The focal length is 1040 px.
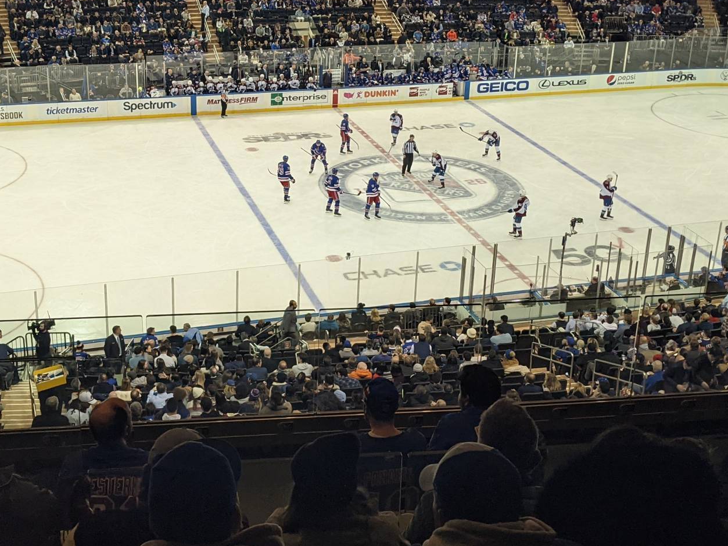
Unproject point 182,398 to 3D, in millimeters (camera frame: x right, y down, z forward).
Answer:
(-1864, 1276, 10762)

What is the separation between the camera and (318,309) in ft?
57.6

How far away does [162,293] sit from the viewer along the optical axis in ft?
56.4

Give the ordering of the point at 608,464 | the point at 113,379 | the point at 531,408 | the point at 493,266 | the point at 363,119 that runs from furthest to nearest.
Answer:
the point at 363,119, the point at 493,266, the point at 113,379, the point at 531,408, the point at 608,464

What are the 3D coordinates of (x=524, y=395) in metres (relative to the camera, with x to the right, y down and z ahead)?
(1.60, 1.21, 10.50)

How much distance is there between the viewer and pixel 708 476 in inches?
153

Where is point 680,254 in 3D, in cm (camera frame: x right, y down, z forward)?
(565, -35, 1877)

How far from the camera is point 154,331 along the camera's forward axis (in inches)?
612

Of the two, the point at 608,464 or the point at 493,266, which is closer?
the point at 608,464

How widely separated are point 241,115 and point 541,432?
3012cm

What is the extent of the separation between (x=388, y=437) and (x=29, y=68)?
29.5 metres

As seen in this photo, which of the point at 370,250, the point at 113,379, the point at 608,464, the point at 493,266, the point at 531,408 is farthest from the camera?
the point at 370,250

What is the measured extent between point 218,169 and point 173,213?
152 inches

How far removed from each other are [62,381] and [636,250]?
13827mm

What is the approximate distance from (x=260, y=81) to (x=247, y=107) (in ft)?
3.38

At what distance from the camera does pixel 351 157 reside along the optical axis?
30.5 m

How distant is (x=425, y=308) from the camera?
16819 millimetres

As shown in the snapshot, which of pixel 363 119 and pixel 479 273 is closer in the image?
pixel 479 273

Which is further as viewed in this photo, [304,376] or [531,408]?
[304,376]

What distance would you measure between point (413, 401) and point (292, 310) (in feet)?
13.5

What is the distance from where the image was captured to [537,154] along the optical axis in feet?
101

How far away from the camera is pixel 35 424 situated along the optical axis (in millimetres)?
10316

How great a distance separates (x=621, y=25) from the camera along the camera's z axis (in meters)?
42.5
